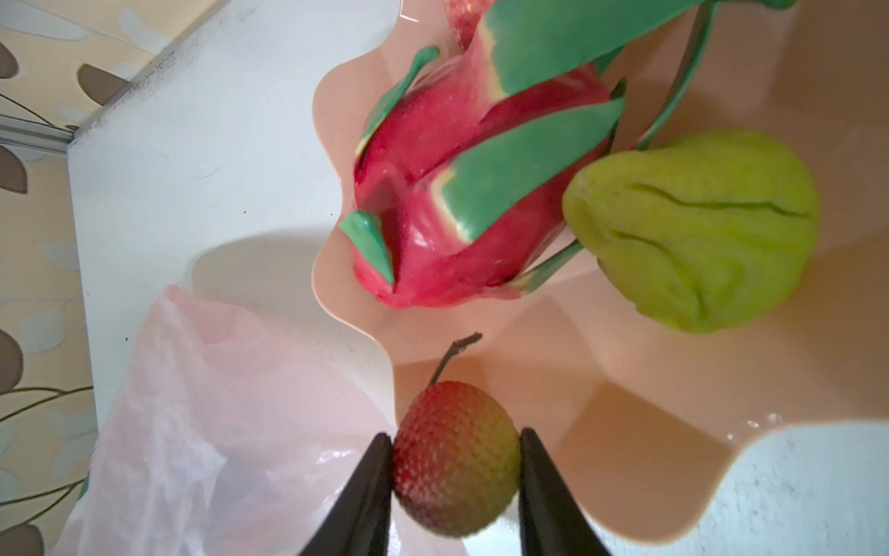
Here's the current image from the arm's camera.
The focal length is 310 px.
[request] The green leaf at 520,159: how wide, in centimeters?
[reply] 1.8 centimeters
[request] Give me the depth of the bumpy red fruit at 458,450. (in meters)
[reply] 0.077 meters
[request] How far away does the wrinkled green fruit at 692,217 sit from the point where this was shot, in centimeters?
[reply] 8.9 centimeters
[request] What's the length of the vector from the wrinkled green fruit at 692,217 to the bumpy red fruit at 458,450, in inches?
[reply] 3.5 inches
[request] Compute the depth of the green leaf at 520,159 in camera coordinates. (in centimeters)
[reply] 9.2 centimeters
